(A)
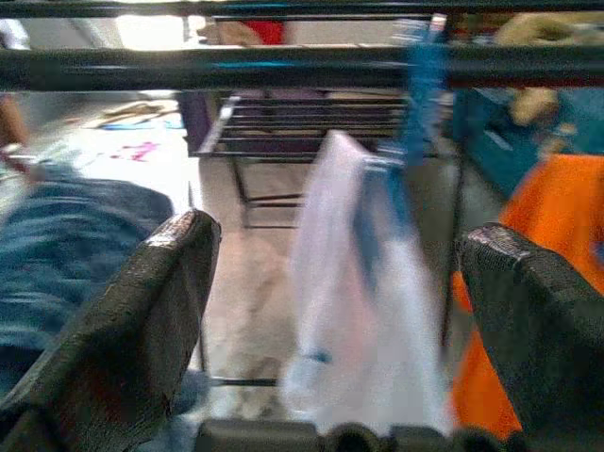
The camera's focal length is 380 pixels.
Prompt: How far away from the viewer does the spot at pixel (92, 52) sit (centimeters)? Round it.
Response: approximately 19 centimetres

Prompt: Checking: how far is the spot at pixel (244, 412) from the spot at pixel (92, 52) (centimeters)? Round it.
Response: approximately 88 centimetres

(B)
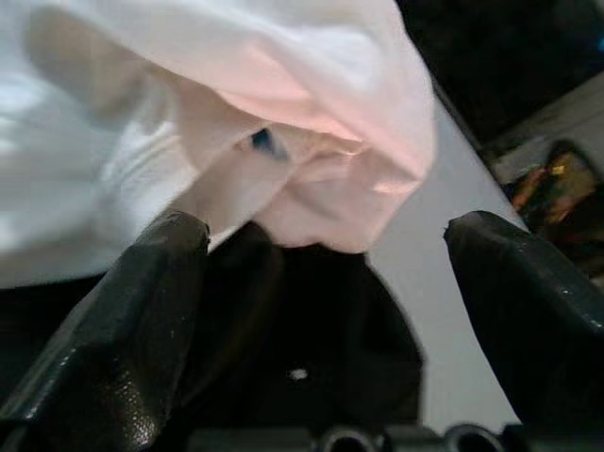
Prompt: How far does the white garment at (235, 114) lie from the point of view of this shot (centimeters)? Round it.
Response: approximately 12 centimetres

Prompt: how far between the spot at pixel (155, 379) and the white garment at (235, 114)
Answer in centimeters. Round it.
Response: approximately 8 centimetres

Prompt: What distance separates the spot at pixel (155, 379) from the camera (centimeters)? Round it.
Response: approximately 7 centimetres

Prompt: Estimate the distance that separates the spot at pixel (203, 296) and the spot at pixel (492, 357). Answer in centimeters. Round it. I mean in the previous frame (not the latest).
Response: approximately 7 centimetres

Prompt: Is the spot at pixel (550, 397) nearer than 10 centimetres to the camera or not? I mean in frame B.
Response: yes

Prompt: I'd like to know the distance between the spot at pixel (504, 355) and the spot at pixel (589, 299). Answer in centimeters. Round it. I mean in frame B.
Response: approximately 2 centimetres

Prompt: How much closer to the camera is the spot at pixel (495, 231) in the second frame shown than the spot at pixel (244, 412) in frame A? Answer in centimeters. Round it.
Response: 81 centimetres

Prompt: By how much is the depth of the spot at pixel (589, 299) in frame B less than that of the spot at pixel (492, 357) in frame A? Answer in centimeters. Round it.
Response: 3 centimetres

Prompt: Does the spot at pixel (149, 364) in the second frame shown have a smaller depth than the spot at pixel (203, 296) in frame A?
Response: yes

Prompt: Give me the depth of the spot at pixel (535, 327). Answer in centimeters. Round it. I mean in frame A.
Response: approximately 7 centimetres

